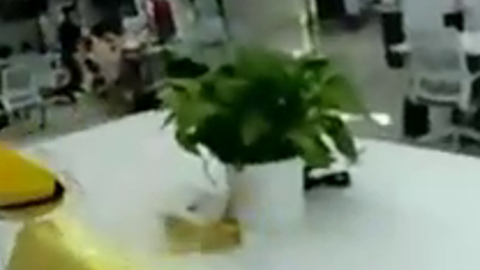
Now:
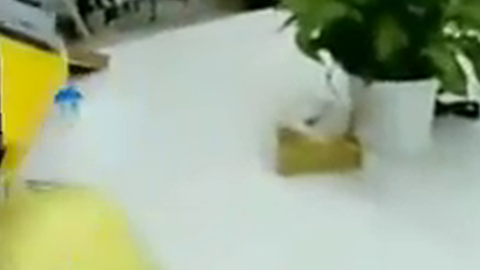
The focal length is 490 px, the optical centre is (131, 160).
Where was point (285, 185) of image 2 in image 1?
[171, 267]
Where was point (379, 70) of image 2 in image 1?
[247, 156]
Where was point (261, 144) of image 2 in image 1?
[147, 232]
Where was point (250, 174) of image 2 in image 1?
[138, 260]
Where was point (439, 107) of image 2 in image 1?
[309, 181]
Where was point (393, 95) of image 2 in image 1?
[264, 177]
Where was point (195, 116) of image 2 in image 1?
[89, 213]
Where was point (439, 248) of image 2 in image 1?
out of view
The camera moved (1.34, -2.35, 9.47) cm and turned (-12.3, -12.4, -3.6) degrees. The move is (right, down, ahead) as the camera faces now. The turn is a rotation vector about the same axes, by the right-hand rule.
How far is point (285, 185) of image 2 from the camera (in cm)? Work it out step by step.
In image 1: (171, 267)
Lens distortion: too large to triangulate
Depth by eye ≈ 69.7 cm
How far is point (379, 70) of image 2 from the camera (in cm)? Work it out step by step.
In image 1: (247, 156)
Lens distortion: too large to triangulate
Depth by eye ≈ 63.4 cm
